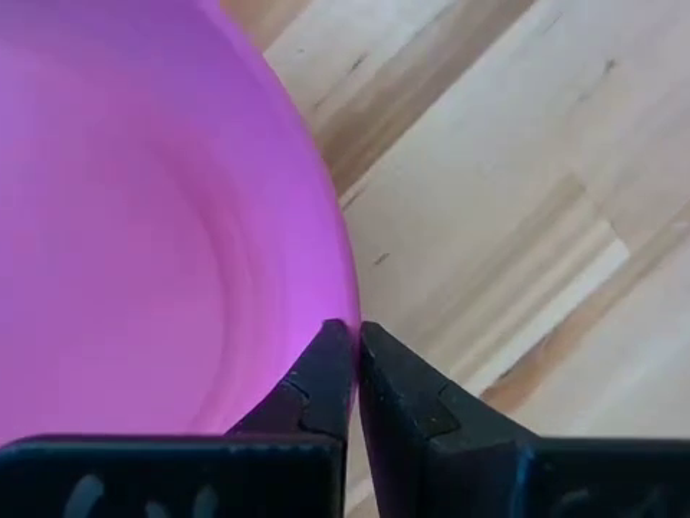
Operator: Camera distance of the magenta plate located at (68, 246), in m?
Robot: ~0.125 m
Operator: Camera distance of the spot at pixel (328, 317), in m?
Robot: ~0.112 m
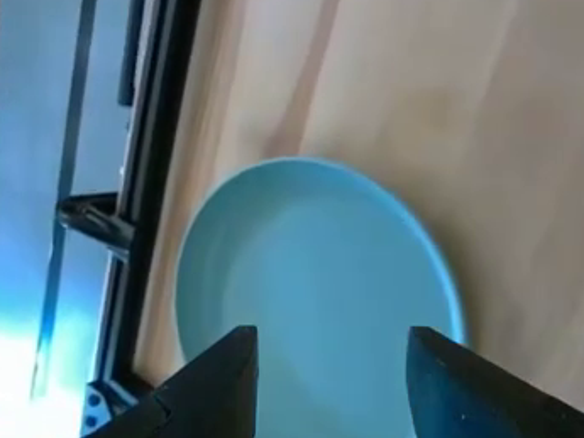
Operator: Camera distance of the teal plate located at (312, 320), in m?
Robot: ~0.312 m
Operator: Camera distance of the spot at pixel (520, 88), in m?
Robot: ~0.241 m
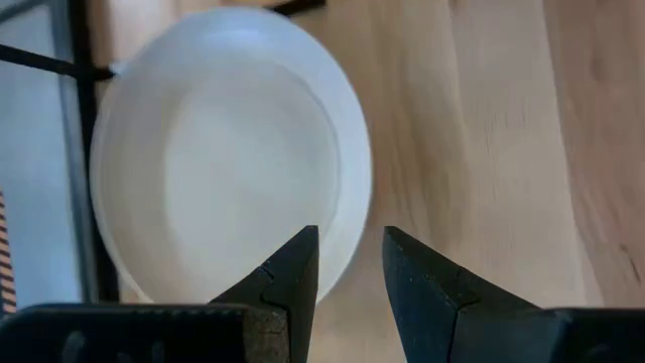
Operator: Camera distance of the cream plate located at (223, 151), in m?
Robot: ~0.231 m
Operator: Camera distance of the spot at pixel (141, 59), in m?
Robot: ~0.214 m
